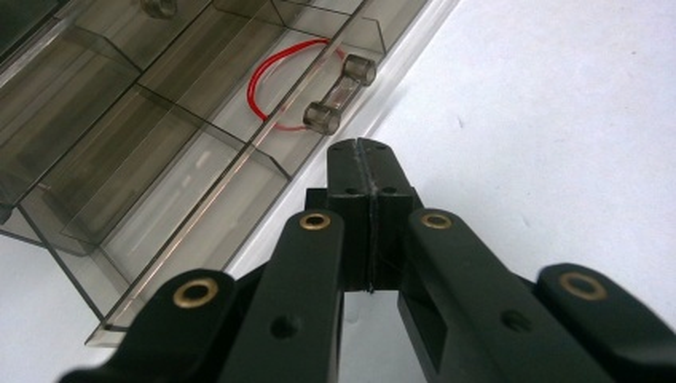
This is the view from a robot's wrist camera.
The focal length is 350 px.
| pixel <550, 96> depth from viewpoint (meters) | 0.120 |
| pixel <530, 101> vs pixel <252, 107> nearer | pixel <530, 101> |
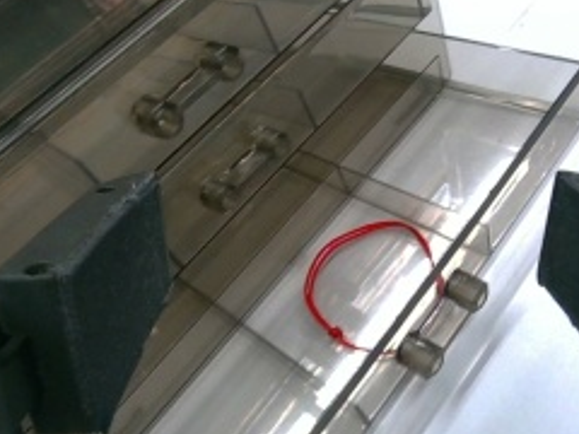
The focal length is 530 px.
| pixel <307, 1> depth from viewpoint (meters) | 0.177 |
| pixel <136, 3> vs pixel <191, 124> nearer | pixel <191, 124> |
